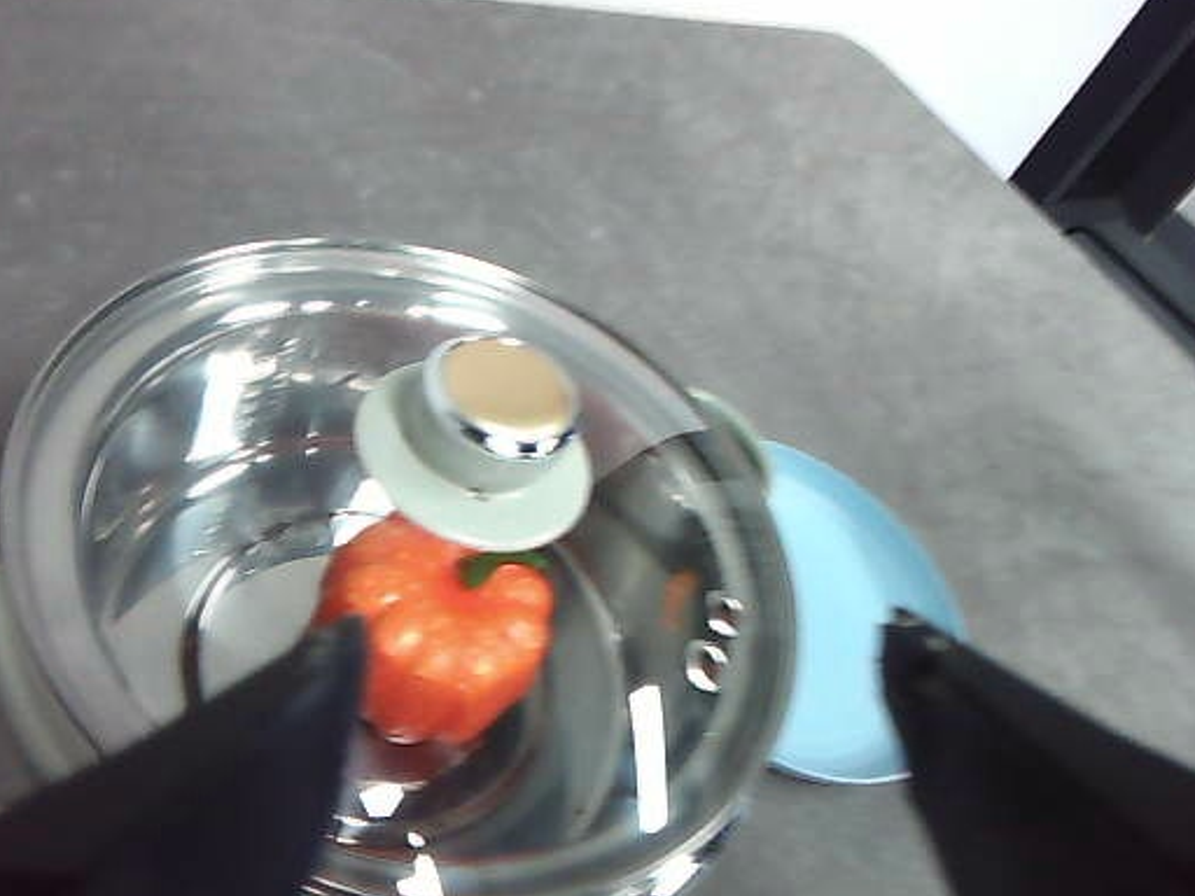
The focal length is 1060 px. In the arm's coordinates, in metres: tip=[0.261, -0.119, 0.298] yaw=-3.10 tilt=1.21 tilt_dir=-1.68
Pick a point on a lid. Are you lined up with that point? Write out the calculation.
Lid: at (185, 479)
Where the gripper would land if it went straight down: below the picture
Offset right in the picture ~ -0.084 m
Offset up in the picture ~ 0.178 m
Picture right, in the arm's axes = (cos(yaw), sin(yaw)) = (cos(-3.10), sin(-3.10)) = (-0.999, -0.042)
Picture up, in the arm's axes = (-sin(yaw), cos(yaw)) = (0.042, -0.999)
Move = offset right * picture right + offset up * picture up = -0.084 * (-0.999, -0.042) + 0.178 * (0.042, -0.999) = (0.091, -0.174) m
New position = tip + move = (0.261, -0.119) + (0.091, -0.174) = (0.352, -0.293) m
Length of the move = sqrt(0.091**2 + (-0.174)**2) = 0.196 m
Lined up (within 0.02 m)? 0.196 >= 0.02, so no
